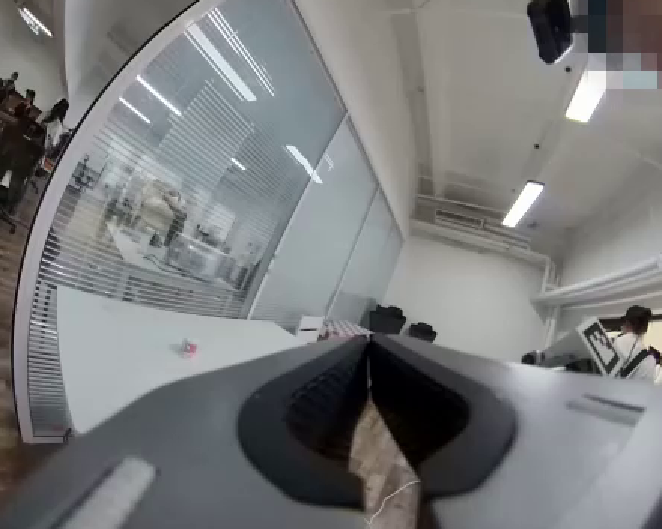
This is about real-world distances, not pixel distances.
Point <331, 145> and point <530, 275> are 4135mm apart.
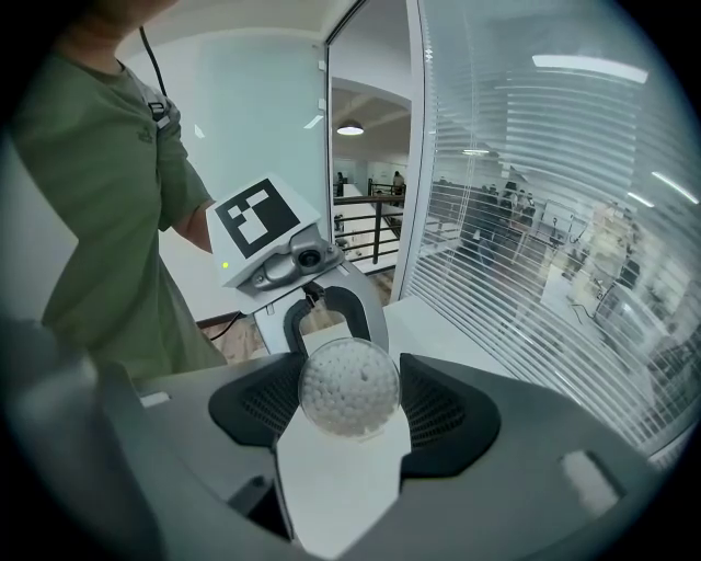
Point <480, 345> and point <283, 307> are 551mm apart.
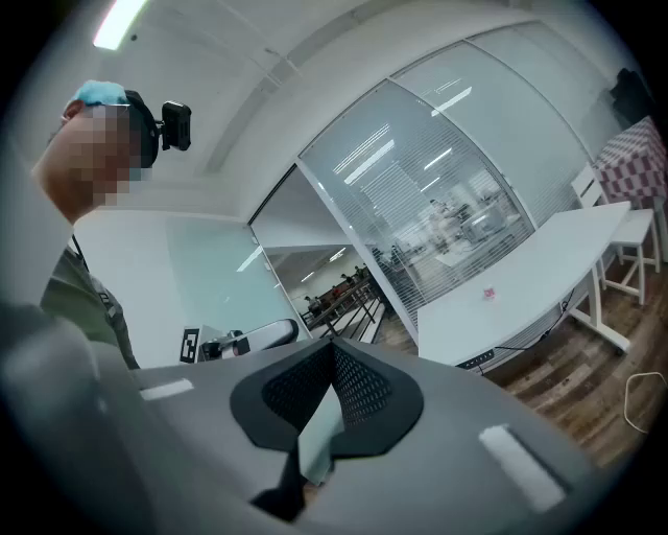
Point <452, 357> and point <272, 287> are 1433mm apart.
